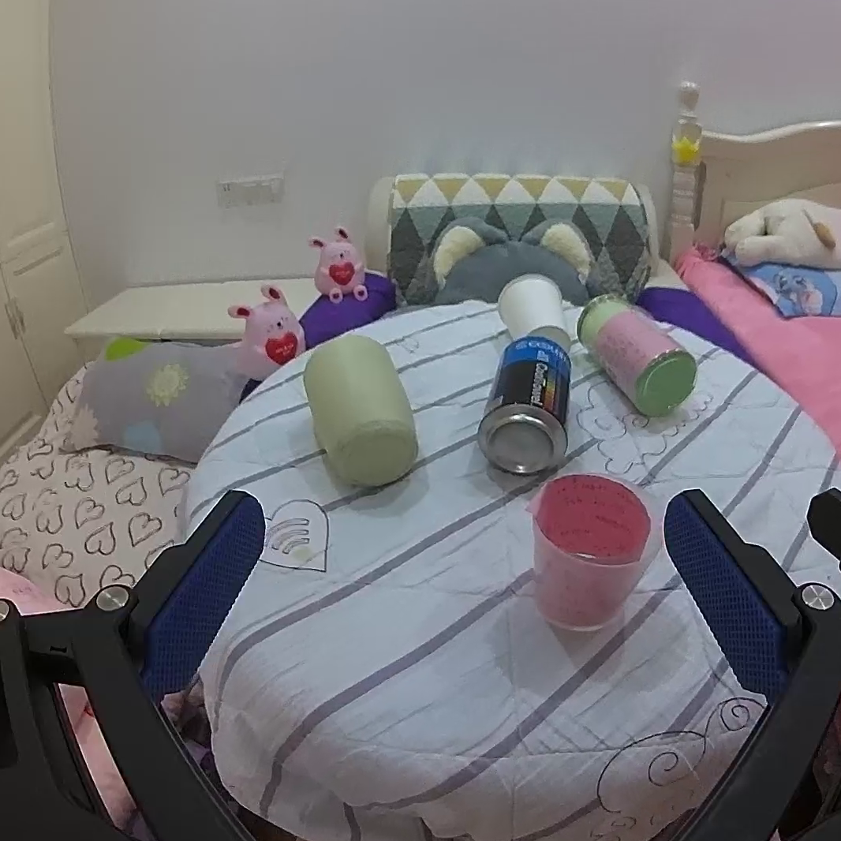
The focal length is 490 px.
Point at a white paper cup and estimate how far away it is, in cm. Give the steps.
Position in the image: (531, 304)
Endpoints: (503, 322), (562, 309)
Size in the image = √((562 − 503)² + (322 − 309)²) = 60 px
Real size ≈ 6.3 cm
Distance from the camera = focal length × real size ÷ size in the image = 490 × 6.3 ÷ 60 = 51.5 cm
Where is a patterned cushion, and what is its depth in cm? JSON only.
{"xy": [518, 222], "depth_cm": 115.0}
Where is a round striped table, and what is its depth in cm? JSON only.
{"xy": [433, 663], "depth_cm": 21.3}
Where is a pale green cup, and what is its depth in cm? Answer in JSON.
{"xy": [358, 419], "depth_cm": 31.8}
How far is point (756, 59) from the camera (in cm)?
101.4
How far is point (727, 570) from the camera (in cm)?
7.6
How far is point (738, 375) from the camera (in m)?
0.459
